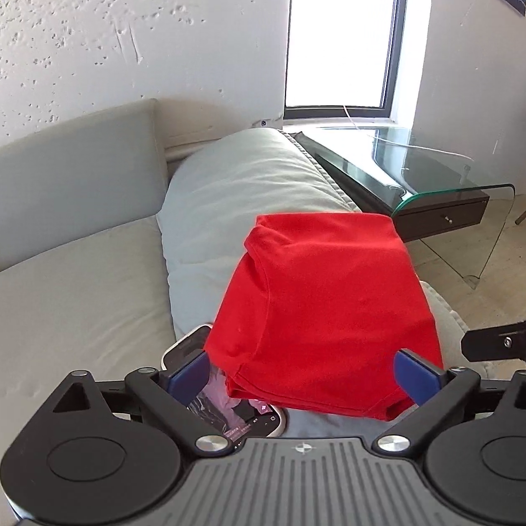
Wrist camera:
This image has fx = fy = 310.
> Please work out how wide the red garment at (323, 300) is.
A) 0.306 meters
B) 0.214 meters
B
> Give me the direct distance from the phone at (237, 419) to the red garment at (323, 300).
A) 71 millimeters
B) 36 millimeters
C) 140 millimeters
C
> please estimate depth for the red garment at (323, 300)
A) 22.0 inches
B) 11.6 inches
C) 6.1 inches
B
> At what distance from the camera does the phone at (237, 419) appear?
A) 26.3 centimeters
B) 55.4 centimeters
A
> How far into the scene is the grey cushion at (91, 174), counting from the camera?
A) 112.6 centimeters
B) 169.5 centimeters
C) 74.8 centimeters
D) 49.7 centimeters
D
